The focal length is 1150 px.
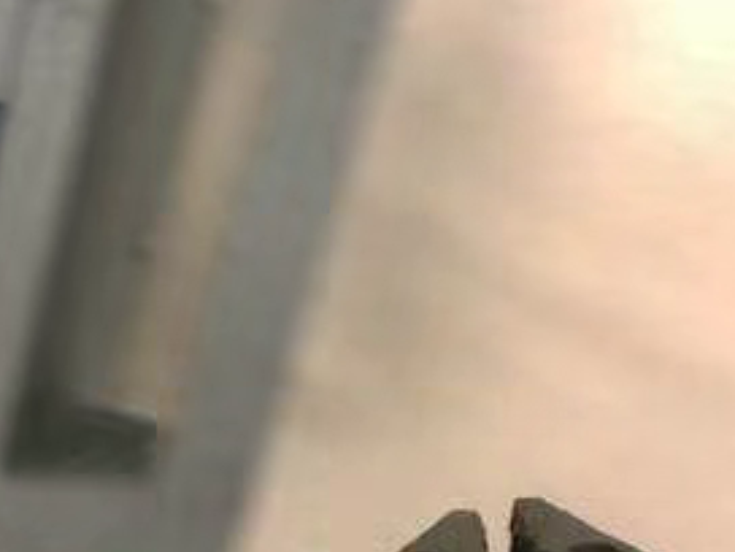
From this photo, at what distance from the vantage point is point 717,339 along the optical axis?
0.807 feet

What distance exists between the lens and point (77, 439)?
173 millimetres

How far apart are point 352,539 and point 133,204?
0.379 ft

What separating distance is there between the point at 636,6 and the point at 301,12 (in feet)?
0.337

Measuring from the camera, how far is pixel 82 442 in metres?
0.173

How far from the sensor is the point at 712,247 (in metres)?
0.243

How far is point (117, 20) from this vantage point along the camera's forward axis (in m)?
0.157

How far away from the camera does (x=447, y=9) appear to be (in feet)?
0.783

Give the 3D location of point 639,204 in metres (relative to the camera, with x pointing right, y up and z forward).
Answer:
(0.058, 0.015, 0.243)

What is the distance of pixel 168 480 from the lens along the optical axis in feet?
0.549

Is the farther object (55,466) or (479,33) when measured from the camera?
(479,33)

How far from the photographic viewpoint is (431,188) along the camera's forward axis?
24.4cm

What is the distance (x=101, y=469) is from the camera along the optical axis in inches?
6.68

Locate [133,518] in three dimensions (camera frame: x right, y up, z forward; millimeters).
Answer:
(-34, -35, 168)

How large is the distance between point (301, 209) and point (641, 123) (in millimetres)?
104

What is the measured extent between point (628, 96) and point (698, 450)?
0.079 meters

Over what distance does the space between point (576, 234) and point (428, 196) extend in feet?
0.107

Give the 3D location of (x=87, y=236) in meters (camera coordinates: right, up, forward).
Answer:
(-0.039, 0.005, 0.165)

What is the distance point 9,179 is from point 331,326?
0.102m
